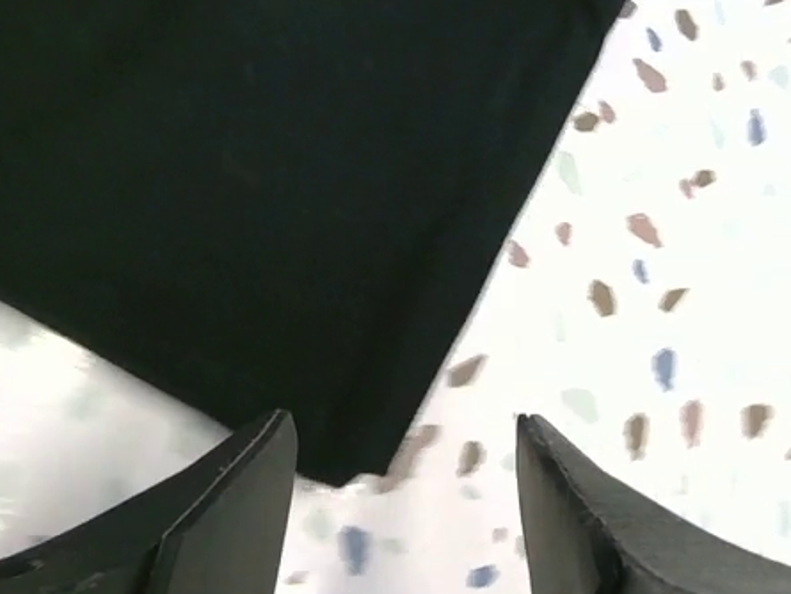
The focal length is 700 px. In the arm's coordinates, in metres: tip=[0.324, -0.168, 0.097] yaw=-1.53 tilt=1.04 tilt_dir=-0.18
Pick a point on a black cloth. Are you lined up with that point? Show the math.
Black cloth: at (230, 128)
Where the gripper would land if lowered straight down: (323, 425)
Offset right in the picture ≈ -0.035 m
Offset up in the picture ≈ 0.094 m
Picture right, in the arm's axes = (cos(yaw), sin(yaw)) = (cos(-1.53), sin(-1.53)) = (0.041, -0.999)
Picture up, in the arm's axes = (-sin(yaw), cos(yaw)) = (0.999, 0.041)
Move = offset right × picture right + offset up × picture up = -0.035 × (0.041, -0.999) + 0.094 × (0.999, 0.041) = (0.092, 0.039) m
New position = tip + move = (0.324, -0.168) + (0.092, 0.039) = (0.416, -0.129) m
Distance to move = √(0.092² + 0.039²) = 0.100 m
Lined up (within 0.02 m)? 0.100 ≥ 0.02, so no
